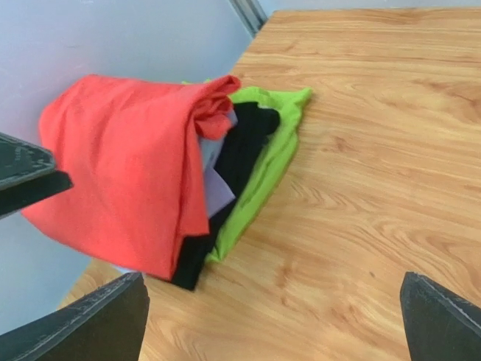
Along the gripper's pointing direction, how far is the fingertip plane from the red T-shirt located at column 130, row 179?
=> 281 mm
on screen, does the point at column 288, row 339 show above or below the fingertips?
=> below
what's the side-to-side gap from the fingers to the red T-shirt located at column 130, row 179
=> 152 mm to the left
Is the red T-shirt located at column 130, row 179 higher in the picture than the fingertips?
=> yes
